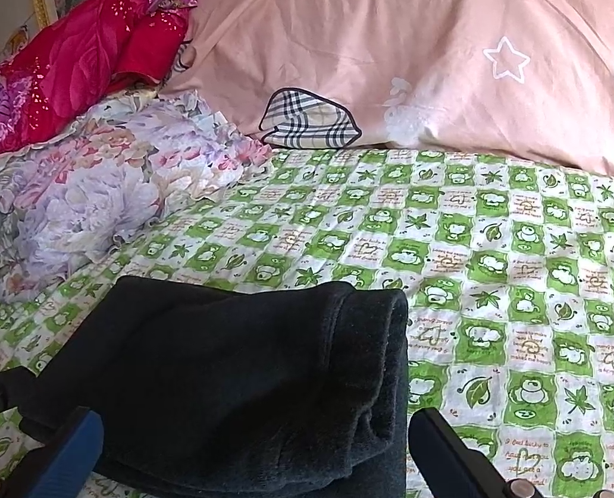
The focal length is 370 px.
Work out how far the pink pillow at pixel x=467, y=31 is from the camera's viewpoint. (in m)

0.375

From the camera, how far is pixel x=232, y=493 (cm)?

13.9

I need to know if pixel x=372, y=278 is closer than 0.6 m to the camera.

yes

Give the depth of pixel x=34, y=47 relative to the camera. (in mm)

476

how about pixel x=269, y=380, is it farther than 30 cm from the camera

no

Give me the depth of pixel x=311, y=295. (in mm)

206

